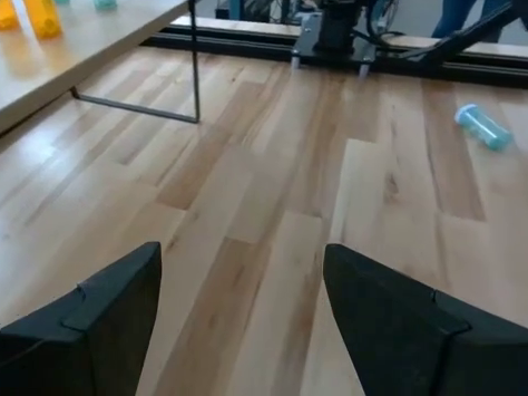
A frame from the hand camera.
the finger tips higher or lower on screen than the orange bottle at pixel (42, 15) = lower
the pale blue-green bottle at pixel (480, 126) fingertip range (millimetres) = 440
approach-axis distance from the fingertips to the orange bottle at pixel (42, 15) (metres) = 0.234
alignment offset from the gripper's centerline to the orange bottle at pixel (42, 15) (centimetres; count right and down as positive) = -15.6, -9.7
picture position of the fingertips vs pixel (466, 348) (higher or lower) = higher
